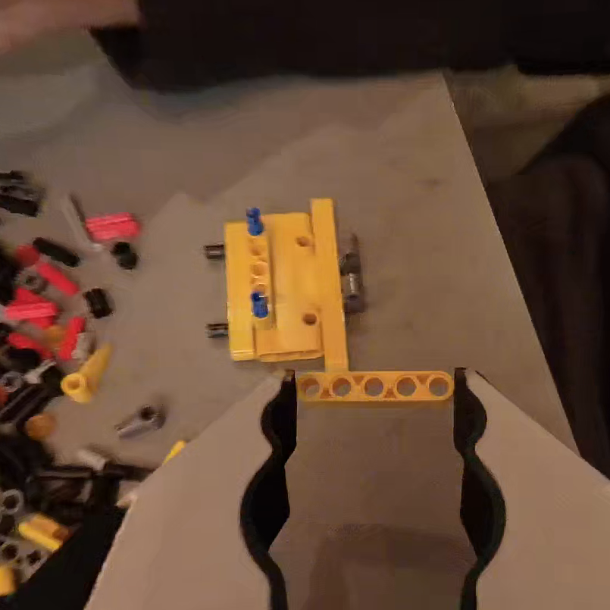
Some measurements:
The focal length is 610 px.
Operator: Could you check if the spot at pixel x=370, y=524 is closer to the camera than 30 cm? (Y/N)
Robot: Y
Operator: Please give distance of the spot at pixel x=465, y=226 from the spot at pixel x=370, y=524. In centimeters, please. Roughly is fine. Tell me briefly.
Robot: Straight line: 12 cm.
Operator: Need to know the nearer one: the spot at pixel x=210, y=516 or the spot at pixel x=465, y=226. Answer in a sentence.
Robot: Pretty sure it's the spot at pixel x=210, y=516.
